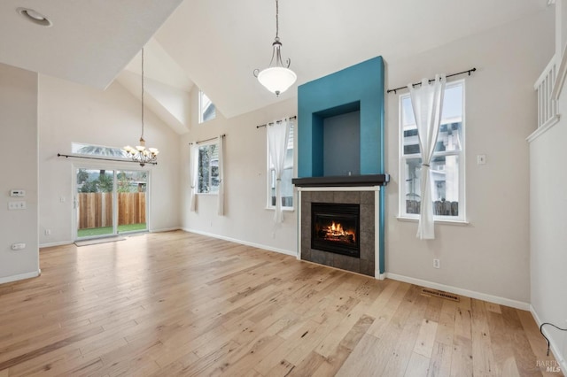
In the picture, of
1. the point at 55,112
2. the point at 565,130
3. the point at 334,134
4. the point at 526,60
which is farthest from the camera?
the point at 55,112

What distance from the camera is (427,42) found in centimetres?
319

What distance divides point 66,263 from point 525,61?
764 centimetres

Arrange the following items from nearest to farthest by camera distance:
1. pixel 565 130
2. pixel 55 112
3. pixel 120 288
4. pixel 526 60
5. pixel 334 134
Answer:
pixel 565 130
pixel 526 60
pixel 120 288
pixel 334 134
pixel 55 112

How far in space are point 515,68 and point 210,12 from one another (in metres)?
4.58

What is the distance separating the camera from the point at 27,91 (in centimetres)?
352

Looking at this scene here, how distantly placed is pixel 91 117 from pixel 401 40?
7588mm

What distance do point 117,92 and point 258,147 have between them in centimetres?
488

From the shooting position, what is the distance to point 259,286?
321cm

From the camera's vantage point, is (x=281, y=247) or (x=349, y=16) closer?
(x=349, y=16)

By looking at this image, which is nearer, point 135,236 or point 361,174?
point 361,174

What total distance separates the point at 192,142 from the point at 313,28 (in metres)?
5.13

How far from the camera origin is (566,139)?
170 centimetres

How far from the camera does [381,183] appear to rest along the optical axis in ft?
11.2

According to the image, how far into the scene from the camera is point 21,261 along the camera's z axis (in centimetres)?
353

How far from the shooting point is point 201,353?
1.88m

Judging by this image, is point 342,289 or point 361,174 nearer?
point 342,289

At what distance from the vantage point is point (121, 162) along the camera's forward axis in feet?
22.4

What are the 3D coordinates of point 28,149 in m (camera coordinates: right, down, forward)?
(-3.97, -0.62, 3.55)

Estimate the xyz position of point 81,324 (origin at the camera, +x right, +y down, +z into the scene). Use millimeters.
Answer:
(-2046, 1375, 2299)

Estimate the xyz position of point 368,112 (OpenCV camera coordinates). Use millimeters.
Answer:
(1360, -1205, 3617)

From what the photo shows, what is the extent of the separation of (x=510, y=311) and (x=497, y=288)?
25cm

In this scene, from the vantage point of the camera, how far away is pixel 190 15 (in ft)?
13.9
